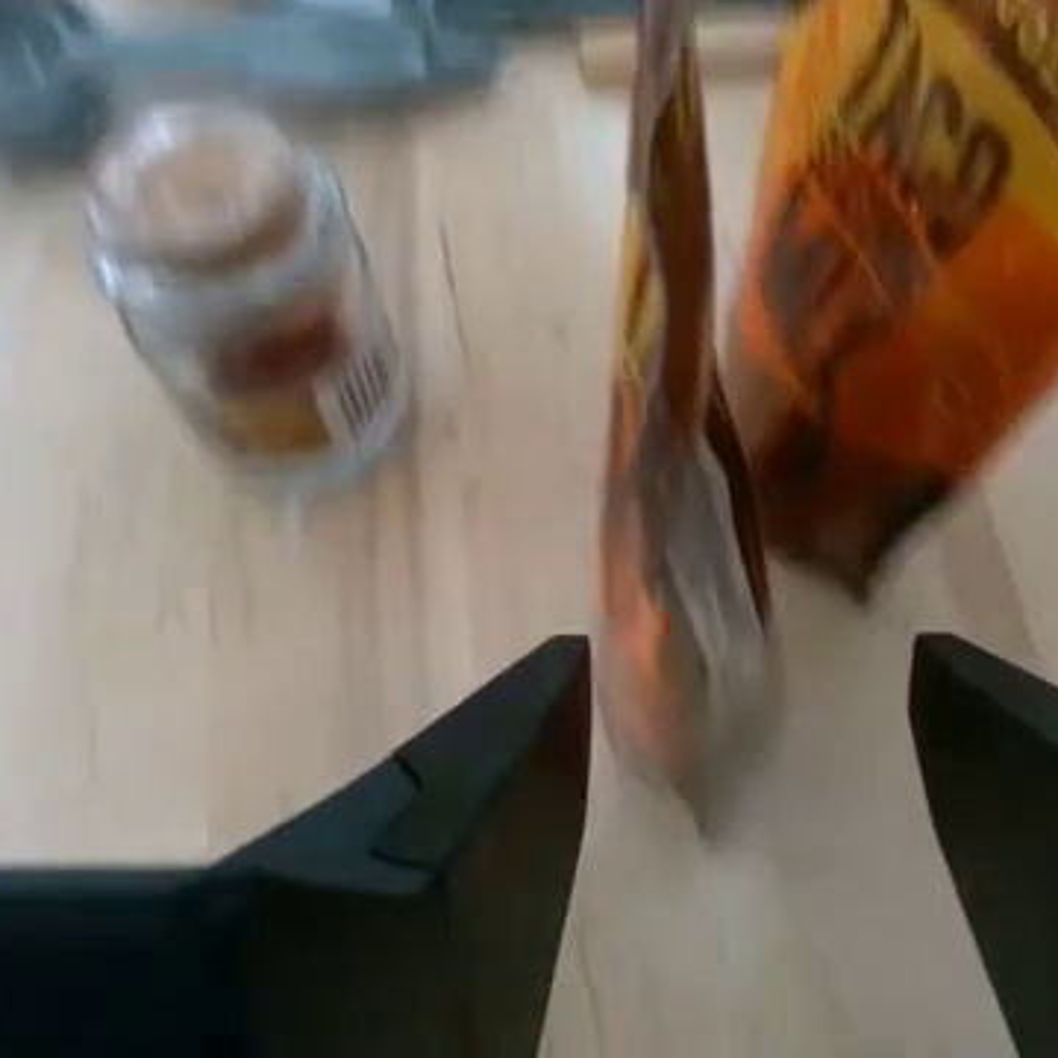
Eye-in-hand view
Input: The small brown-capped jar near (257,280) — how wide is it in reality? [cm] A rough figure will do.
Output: 4 centimetres
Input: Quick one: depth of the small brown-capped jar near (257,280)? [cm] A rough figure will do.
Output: 14 centimetres
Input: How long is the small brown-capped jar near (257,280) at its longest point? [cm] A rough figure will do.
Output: 7 centimetres
